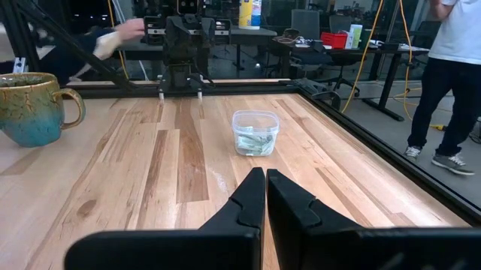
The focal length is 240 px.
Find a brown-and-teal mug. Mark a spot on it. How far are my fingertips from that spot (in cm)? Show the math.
Where the fingertips would meet: pixel (268, 177), depth ≈ 10.9 cm
Brown-and-teal mug: pixel (34, 109), depth ≈ 38.7 cm
Ahead = object depth − fingertip depth = 38.7 − 10.9 = 27.8 cm
Right of the fingertips ≈ -34.8 cm
Down from the fingertips ≈ -6.2 cm
Straight-line distance = √(ahead² + right² + down²) = √(27.8² + (-34.8)² + (-6.2)²) = 45.0 cm
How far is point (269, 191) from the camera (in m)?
0.09
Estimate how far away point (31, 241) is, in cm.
25.8
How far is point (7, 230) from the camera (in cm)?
27.0
